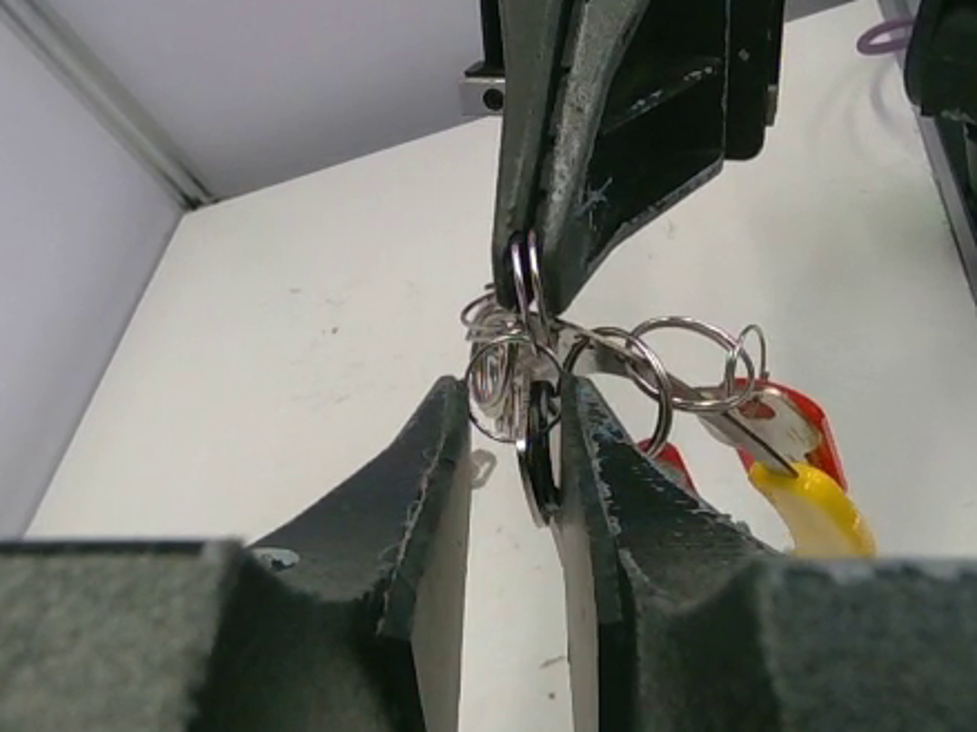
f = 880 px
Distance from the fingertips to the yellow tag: 6 cm.
